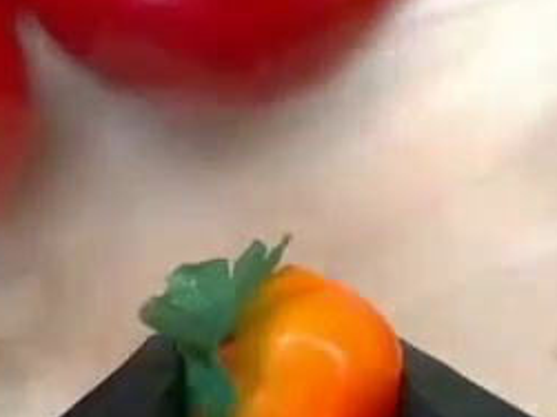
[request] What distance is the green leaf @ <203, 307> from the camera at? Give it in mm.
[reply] 85 mm
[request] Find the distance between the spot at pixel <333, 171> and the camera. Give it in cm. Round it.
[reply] 15 cm
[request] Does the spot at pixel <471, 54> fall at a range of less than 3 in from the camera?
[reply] nope
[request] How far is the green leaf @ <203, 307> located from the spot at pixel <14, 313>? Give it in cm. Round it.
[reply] 7 cm
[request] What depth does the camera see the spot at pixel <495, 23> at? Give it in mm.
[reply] 149 mm
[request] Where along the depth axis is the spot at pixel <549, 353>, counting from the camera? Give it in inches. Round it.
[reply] 6 in
